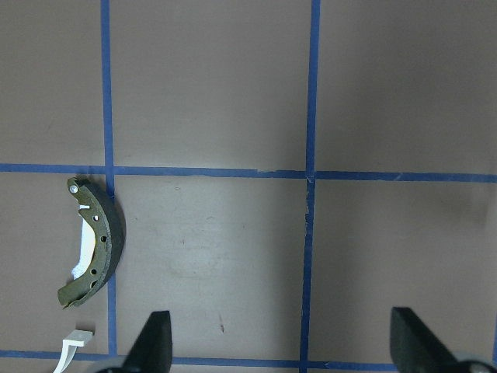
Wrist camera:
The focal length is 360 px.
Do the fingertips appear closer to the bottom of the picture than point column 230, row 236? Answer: Yes.
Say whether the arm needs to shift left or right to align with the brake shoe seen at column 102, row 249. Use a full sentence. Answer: Relative to the end effector, the brake shoe seen at column 102, row 249 falls on the left.
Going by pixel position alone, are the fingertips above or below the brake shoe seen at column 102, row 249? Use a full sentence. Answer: The fingertips appear below the brake shoe seen at column 102, row 249 in the picture.
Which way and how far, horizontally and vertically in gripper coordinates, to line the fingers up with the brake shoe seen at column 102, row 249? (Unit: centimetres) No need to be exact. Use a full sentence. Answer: In the gripper frame, pointing the fingers straight at the brake shoe seen at column 102, row 249 calls for a shift of 19 cm to the left and 4 cm down.
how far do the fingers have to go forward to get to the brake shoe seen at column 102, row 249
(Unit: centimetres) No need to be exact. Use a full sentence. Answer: The gripper's remaining advance to be level with the brake shoe seen at column 102, row 249 is 25 cm.
